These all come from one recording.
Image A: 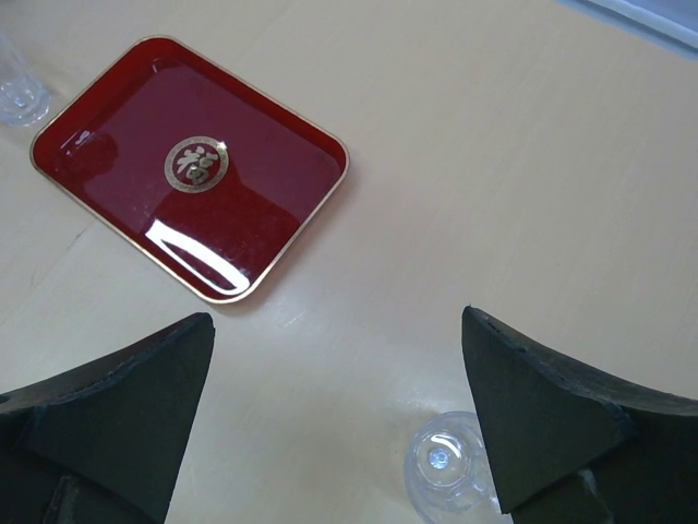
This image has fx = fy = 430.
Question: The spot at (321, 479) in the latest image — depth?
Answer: That's 29.1 cm.

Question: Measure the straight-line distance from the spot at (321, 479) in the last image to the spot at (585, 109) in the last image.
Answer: ~38.1 cm

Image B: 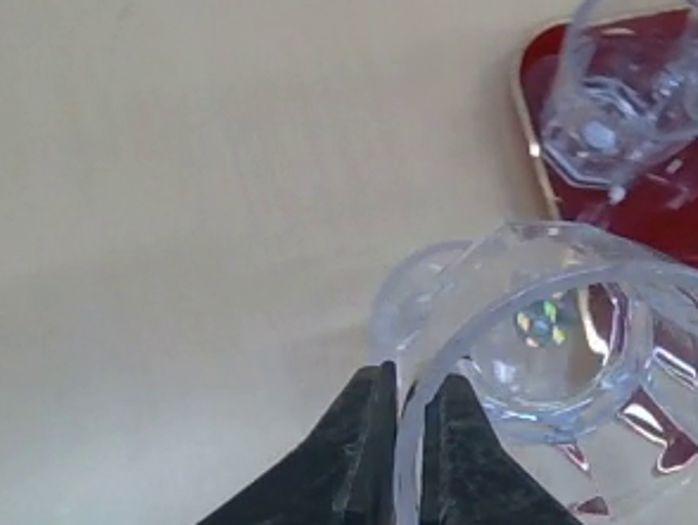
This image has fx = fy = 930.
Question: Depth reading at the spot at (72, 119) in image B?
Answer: The spot at (72, 119) in image B sits about 37.3 cm away.

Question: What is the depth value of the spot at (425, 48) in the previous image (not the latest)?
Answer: Depth: 41.0 cm.

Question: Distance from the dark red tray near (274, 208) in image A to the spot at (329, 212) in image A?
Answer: About 4.5 cm.

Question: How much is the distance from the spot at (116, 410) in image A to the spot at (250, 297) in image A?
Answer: Estimated: 24.8 cm.

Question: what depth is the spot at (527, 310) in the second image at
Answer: Maybe 19.8 cm.

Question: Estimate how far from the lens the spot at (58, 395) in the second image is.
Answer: 34.3 cm, roughly.

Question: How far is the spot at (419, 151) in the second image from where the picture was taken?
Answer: That's 38.1 cm.

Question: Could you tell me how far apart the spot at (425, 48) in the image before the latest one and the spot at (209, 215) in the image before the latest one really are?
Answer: roughly 25.7 cm

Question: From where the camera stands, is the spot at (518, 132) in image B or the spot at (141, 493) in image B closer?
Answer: The spot at (141, 493) in image B is closer.

